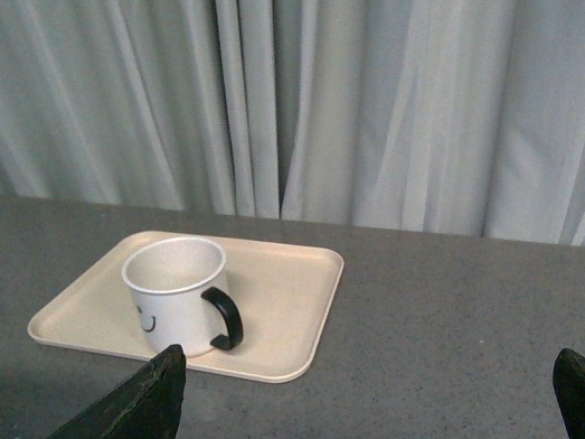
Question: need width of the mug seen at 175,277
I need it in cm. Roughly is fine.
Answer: approximately 8 centimetres

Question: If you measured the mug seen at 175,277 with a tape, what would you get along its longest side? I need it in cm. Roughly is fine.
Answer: approximately 12 centimetres

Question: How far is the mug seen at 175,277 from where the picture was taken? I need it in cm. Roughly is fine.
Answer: approximately 45 centimetres

